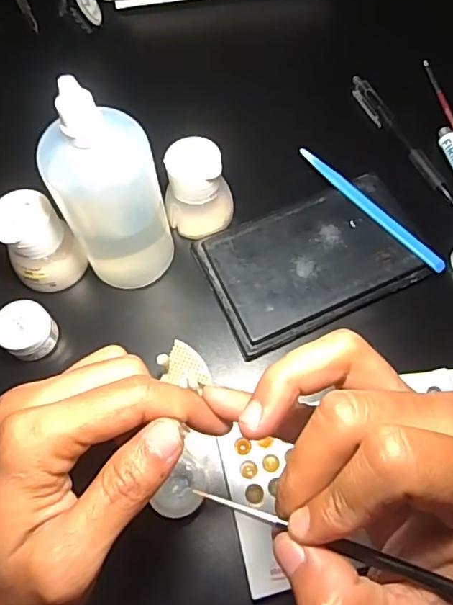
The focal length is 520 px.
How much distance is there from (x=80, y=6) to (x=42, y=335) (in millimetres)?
309

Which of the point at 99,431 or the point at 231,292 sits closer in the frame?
the point at 99,431

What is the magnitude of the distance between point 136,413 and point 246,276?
0.170 meters

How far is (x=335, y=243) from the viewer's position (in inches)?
14.37

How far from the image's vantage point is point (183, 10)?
0.515 metres

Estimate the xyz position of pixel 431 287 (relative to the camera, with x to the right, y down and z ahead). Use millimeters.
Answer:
(150, -11, 370)

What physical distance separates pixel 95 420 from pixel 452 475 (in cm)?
12.7

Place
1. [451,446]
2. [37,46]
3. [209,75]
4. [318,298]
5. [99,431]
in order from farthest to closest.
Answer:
[209,75]
[37,46]
[318,298]
[99,431]
[451,446]

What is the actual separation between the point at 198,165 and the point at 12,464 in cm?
21.4

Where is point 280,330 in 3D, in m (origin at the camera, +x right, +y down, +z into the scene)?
(0.037, 0.018, 0.346)

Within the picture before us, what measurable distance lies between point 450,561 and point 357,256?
22.7cm

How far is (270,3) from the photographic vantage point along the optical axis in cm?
51.1

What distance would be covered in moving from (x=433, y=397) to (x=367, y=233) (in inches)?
8.07

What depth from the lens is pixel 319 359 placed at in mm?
187

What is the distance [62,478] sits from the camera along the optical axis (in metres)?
0.204

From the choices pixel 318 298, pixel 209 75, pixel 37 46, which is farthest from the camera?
pixel 209 75

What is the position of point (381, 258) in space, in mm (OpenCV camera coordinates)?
(110, -31, 358)

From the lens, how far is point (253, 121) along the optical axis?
567 millimetres

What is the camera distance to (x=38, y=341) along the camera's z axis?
0.335 meters

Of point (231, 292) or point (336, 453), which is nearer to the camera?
point (336, 453)

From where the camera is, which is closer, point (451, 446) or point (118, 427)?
point (451, 446)

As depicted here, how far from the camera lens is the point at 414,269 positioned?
1.169ft

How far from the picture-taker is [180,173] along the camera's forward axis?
0.341 meters
